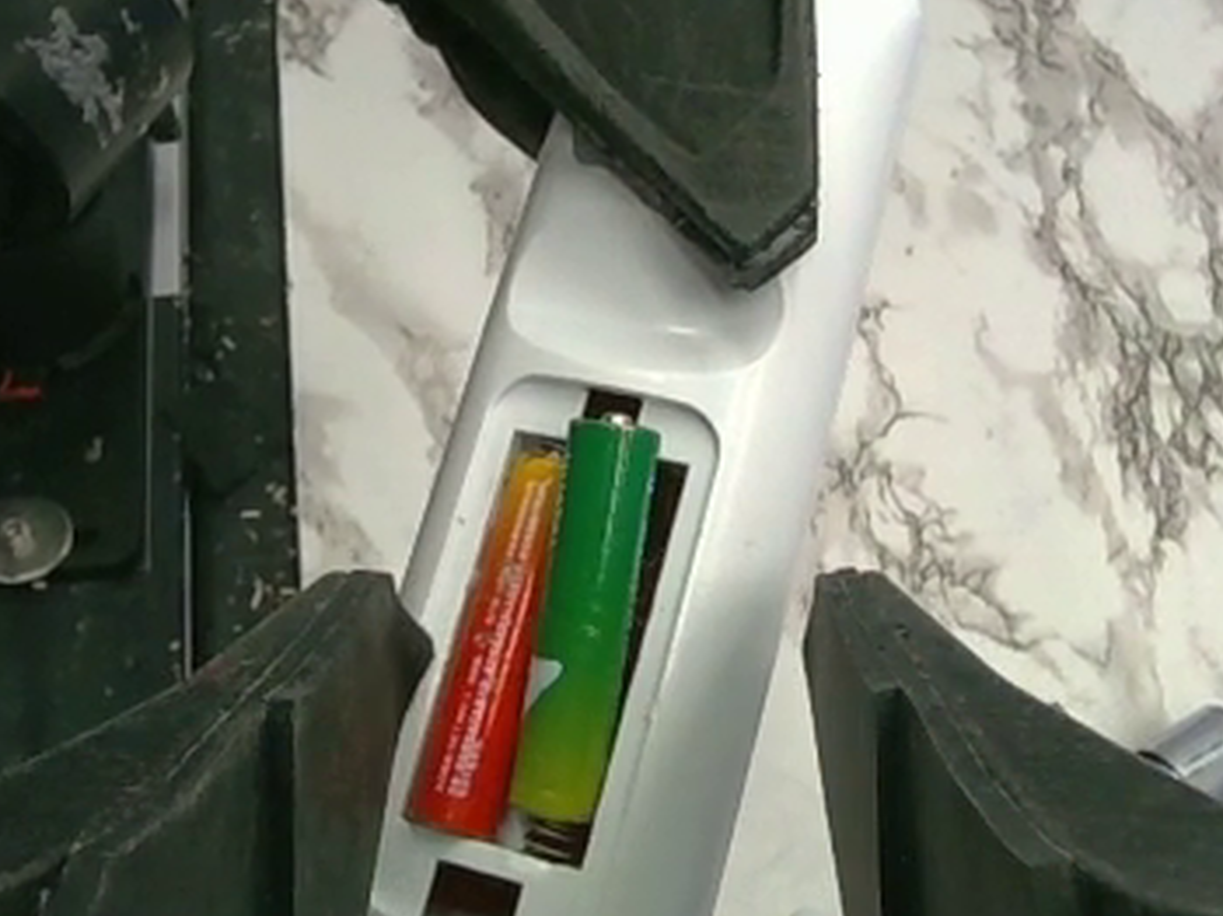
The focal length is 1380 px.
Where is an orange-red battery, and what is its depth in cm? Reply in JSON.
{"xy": [459, 798], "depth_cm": 14.4}
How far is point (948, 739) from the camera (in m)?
0.094
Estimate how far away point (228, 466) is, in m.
0.446
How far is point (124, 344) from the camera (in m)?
0.446
